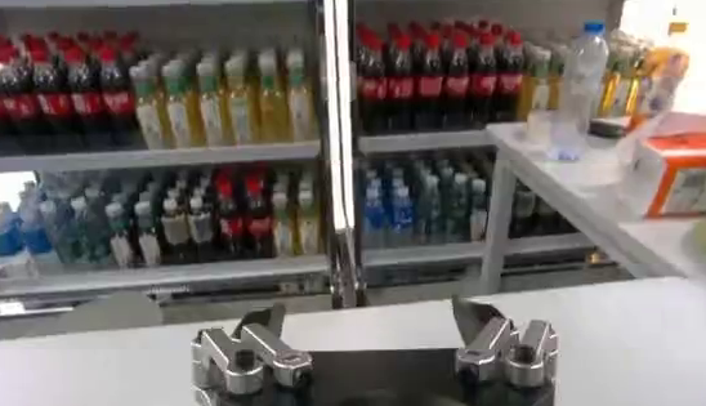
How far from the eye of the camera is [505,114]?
1.121 m

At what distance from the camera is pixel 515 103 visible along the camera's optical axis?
1.112 meters

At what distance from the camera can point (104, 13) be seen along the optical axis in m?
1.219

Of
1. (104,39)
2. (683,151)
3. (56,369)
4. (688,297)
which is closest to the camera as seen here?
(56,369)

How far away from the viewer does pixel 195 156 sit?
1.043m

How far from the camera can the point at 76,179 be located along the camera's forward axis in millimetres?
1237

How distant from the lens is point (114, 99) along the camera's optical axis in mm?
1007

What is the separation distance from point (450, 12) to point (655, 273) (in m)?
1.046

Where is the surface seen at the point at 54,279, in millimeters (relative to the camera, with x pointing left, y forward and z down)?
(793, 1129, 203)

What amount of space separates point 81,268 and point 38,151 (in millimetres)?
323

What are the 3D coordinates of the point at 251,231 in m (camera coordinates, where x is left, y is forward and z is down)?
(0.270, 1.146, 0.077)

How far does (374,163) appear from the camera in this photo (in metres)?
1.316

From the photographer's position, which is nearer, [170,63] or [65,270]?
[170,63]

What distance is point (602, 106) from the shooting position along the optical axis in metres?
1.109

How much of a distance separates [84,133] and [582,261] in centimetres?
138.3

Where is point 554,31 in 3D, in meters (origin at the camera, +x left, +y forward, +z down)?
(-0.625, 1.325, -0.528)

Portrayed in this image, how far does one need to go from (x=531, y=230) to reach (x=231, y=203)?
846mm

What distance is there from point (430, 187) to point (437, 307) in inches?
30.26

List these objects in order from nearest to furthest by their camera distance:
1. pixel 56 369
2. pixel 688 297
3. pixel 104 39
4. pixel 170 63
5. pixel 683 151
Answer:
pixel 56 369, pixel 688 297, pixel 683 151, pixel 170 63, pixel 104 39

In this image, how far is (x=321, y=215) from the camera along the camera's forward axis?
118.2cm

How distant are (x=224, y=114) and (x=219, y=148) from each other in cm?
8.5

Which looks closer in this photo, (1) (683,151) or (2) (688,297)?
(2) (688,297)
